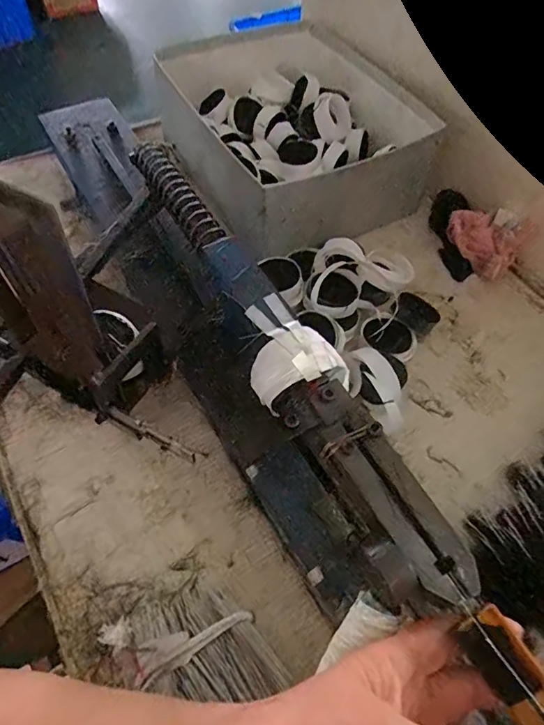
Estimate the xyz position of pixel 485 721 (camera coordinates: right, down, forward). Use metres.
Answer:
(0.106, 0.179, 0.236)

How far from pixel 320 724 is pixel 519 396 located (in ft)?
1.284

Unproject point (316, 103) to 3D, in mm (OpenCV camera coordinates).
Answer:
(59, -340, 625)

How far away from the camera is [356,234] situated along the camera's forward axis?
598 millimetres

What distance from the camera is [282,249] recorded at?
555mm

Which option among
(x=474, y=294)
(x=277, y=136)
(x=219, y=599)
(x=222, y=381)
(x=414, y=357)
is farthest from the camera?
(x=277, y=136)

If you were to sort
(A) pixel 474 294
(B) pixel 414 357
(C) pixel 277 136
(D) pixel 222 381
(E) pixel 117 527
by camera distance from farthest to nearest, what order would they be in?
(C) pixel 277 136
(A) pixel 474 294
(B) pixel 414 357
(D) pixel 222 381
(E) pixel 117 527

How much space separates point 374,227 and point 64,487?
46.7 centimetres

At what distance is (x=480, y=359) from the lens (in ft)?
1.707

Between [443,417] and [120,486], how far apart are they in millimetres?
318

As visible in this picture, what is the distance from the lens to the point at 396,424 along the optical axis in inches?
17.05

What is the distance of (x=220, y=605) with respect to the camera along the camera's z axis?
362 mm

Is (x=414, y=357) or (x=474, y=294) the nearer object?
(x=414, y=357)

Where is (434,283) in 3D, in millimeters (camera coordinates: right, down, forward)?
(200, -97, 586)

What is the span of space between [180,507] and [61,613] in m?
0.116

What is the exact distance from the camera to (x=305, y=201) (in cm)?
51.1

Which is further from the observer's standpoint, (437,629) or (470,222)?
(470,222)

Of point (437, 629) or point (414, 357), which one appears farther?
point (414, 357)

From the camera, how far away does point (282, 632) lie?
0.368 m

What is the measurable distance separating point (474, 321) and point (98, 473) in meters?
0.433

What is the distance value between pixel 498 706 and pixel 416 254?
19.16 inches

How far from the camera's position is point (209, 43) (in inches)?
25.87

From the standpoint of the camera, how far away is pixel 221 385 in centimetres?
45.4
